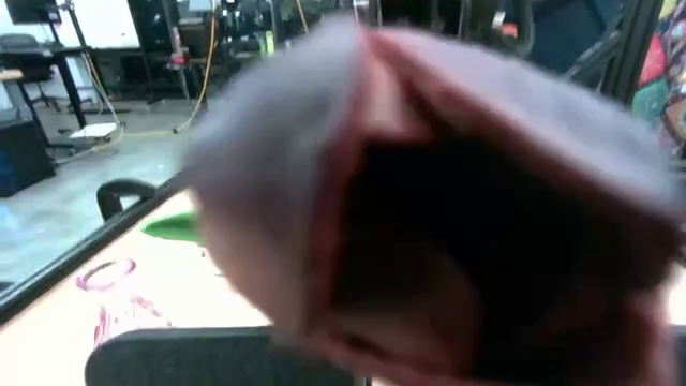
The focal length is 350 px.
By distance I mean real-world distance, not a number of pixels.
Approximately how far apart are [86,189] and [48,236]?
0.724m

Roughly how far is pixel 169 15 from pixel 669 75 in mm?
4970

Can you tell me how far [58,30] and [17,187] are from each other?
1783 millimetres

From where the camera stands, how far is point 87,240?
0.467 metres

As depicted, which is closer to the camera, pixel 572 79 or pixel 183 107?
pixel 572 79

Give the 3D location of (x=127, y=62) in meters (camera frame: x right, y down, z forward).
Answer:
(-3.002, -1.827, 4.698)

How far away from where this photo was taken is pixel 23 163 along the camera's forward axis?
9.049 feet

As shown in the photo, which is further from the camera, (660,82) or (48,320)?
(660,82)

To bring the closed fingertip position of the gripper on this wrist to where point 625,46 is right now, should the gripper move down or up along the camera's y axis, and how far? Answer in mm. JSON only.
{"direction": "up", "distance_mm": 233}

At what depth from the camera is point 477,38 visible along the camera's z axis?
7.42 inches

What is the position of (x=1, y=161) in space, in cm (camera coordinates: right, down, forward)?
(-262.9, -26.7, 262.2)

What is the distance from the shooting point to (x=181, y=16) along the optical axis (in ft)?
13.830

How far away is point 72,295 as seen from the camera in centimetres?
38.7

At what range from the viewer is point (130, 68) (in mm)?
4741

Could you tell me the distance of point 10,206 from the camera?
8.300 feet

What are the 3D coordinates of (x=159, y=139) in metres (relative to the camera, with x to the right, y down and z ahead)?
(-2.093, -0.630, 3.852)

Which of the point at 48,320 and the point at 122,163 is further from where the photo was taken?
the point at 122,163

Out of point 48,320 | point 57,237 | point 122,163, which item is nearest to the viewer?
point 48,320

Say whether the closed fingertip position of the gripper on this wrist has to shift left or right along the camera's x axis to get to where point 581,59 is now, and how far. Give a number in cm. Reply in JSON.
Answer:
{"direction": "right", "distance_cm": 34.9}

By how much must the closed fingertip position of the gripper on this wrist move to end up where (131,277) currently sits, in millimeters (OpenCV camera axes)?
(-269, 78, 304)

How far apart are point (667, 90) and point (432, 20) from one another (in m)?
2.946

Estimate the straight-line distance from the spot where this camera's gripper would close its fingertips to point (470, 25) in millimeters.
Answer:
140

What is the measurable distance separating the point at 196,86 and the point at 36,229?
2.866m

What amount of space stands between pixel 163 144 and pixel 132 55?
188.6 centimetres

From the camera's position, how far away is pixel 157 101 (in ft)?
16.222

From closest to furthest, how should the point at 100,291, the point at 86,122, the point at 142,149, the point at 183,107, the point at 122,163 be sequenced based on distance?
the point at 100,291 < the point at 122,163 < the point at 142,149 < the point at 86,122 < the point at 183,107

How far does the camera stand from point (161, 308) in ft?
1.198
